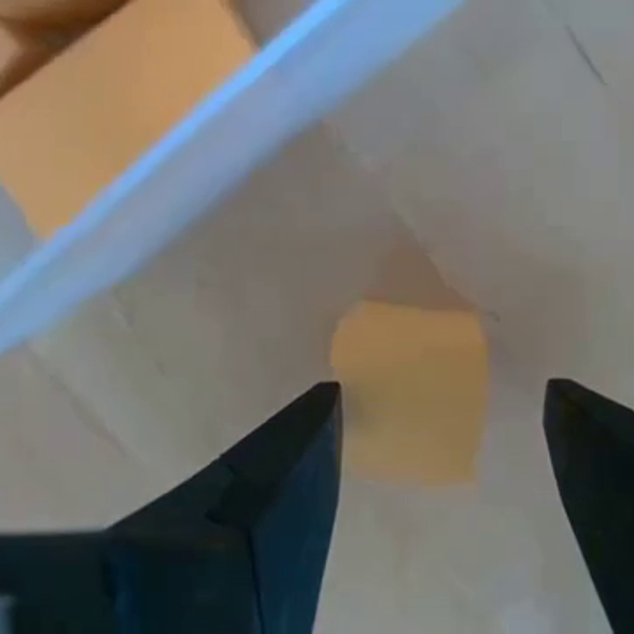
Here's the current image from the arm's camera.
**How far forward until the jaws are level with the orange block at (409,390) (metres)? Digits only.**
0.014

